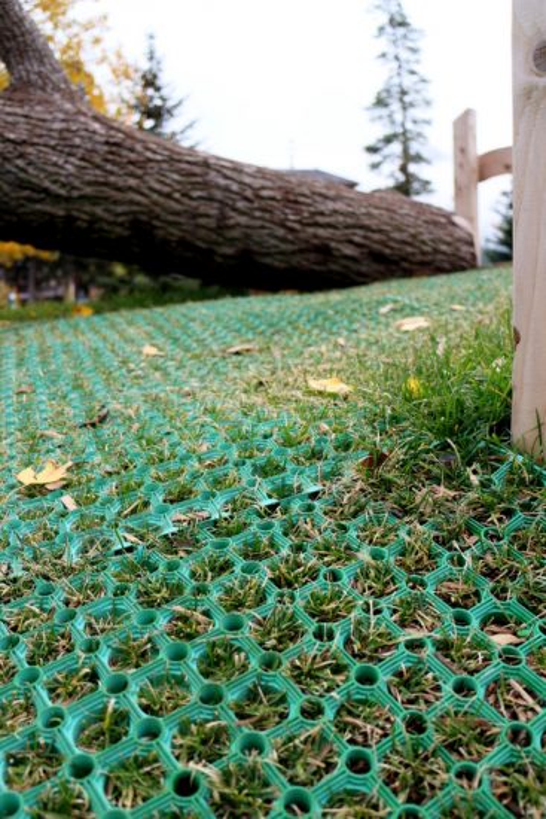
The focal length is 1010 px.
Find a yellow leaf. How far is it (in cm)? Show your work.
Position in the image: (43, 475)
Opposite edges: (18, 480), (69, 468)
Size in pixels = √((69 - 18)² + (480 - 468)²) = 52 px
Physical size ≈ 7.0 cm
Distance = focal length × physical size / size in pixels = 1010 × 7.0 / 52 = 136.0 cm
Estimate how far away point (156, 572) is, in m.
1.189
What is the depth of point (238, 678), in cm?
109.2
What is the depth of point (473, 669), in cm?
109.9
